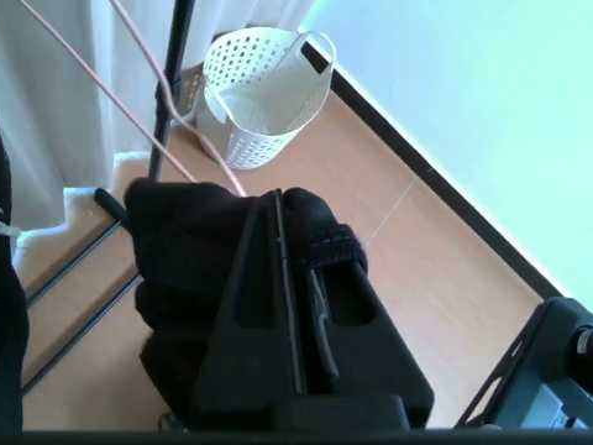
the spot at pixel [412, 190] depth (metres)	1.73
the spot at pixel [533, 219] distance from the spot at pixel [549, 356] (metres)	1.26
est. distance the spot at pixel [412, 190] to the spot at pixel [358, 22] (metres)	0.68
